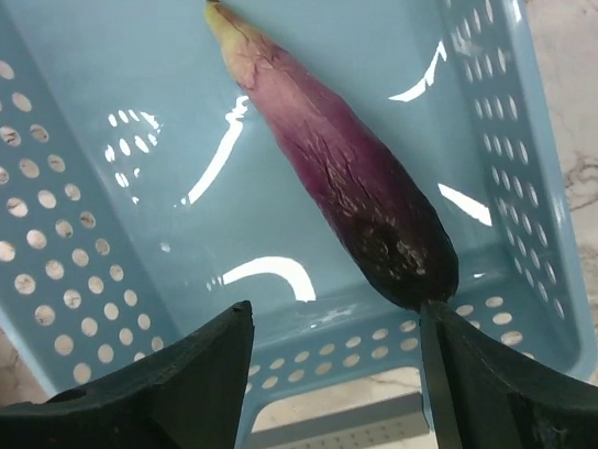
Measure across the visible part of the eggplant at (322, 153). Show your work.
True size: about 3.5 cm
Opposite edges: (296, 172), (363, 124)
Size in pixels = sqrt((363 - 296)^2 + (172 - 124)^2) = 82 px
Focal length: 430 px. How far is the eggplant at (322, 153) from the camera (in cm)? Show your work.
Distance = focal length * true size / size in pixels = 430 * 3.5 / 82 = 18.4 cm
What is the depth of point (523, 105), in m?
0.129
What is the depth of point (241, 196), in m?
0.225
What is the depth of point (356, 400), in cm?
26.6
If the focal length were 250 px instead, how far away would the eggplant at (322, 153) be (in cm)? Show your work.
Distance = focal length * true size / size in pixels = 250 * 3.5 / 82 = 10.7 cm
